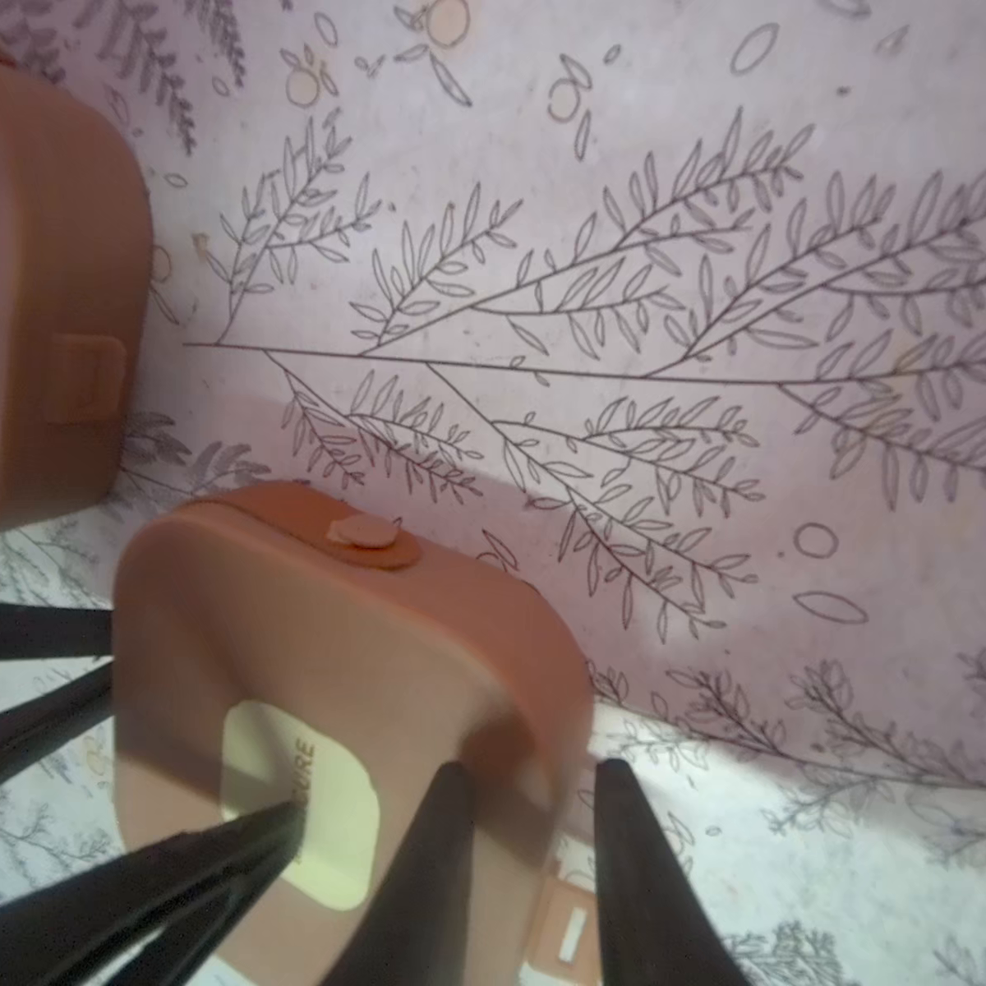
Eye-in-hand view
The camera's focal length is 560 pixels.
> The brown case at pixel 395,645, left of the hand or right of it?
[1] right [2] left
[2]
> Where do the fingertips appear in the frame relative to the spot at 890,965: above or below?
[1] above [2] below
[1]
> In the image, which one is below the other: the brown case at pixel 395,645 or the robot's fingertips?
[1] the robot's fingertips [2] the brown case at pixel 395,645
[1]
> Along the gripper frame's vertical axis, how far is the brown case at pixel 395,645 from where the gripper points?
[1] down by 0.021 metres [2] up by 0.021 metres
[2]
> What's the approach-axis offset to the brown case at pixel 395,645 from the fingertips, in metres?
0.012 metres
